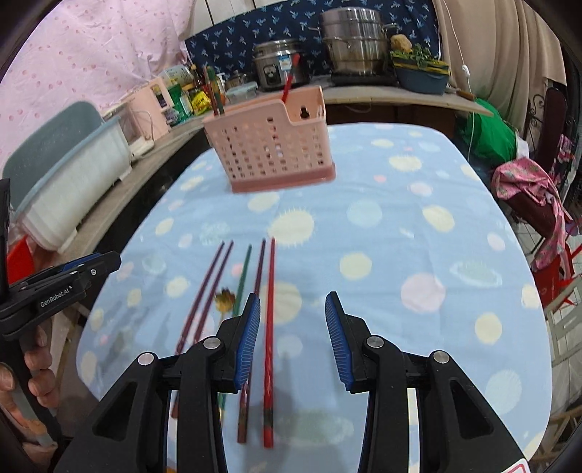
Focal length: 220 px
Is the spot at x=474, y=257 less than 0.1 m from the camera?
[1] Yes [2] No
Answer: 2
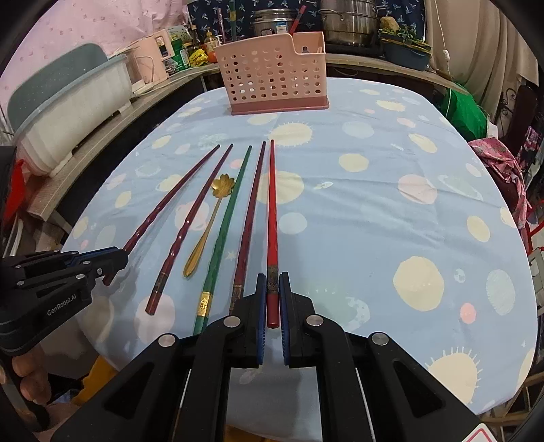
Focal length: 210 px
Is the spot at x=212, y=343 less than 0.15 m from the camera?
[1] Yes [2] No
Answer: 1
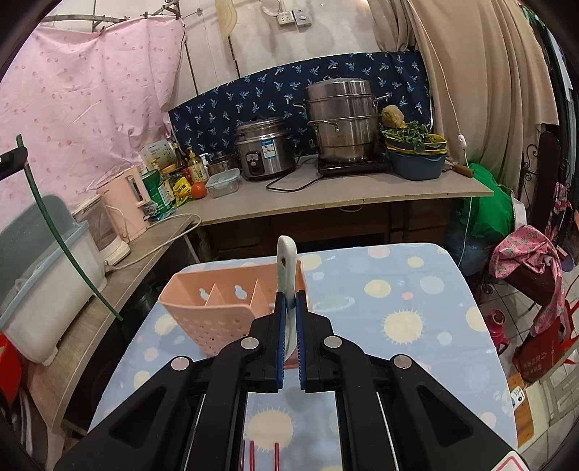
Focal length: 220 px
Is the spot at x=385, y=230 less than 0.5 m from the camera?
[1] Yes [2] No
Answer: 2
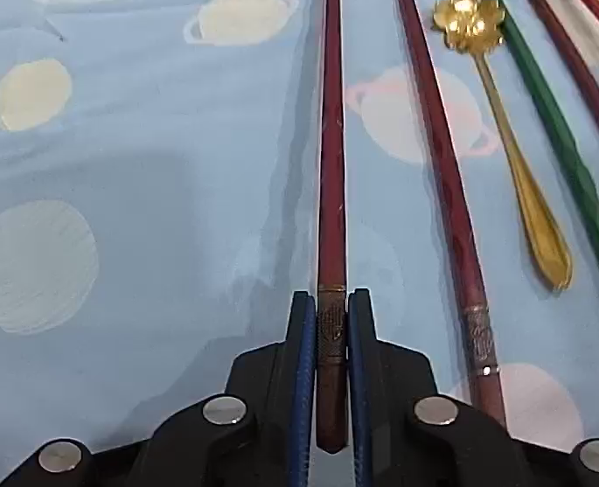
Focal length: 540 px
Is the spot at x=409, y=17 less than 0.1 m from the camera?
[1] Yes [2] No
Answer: 2
